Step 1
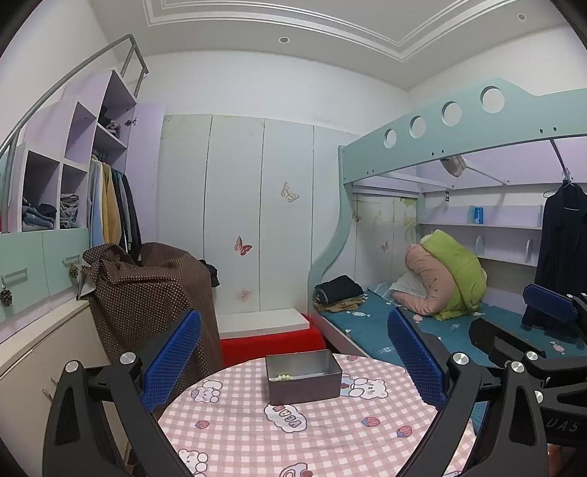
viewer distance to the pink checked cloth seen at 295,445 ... 270 millimeters.
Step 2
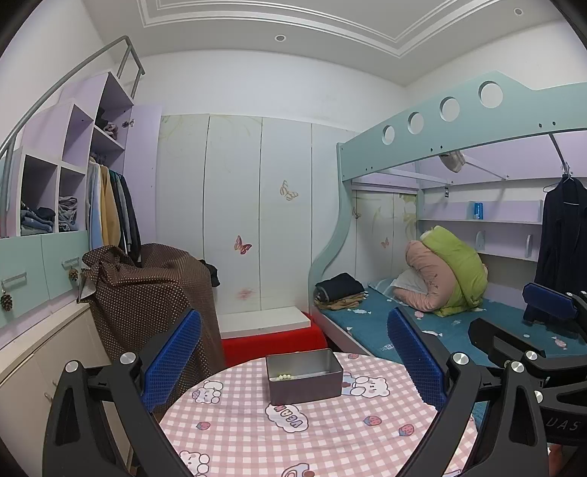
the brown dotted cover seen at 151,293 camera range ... 780 millimeters.
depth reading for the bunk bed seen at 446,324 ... 1150 millimeters.
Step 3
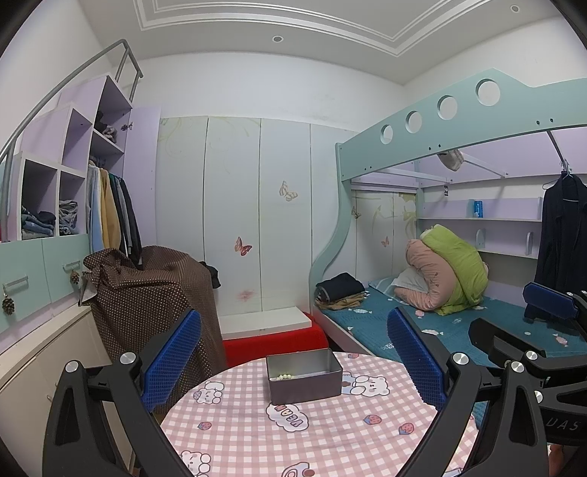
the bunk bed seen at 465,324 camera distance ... 1075 millimeters.
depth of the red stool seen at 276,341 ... 1384 millimeters.
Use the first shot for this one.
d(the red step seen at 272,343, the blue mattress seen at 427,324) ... 1008 millimeters.
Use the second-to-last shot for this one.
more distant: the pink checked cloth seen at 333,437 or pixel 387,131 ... Pixel 387,131.
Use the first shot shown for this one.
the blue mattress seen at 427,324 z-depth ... 1251 millimeters.
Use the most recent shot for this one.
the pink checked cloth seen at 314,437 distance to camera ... 286 millimeters.
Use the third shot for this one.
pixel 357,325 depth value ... 1312 millimeters.
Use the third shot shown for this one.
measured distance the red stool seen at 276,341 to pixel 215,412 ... 1087 millimeters.
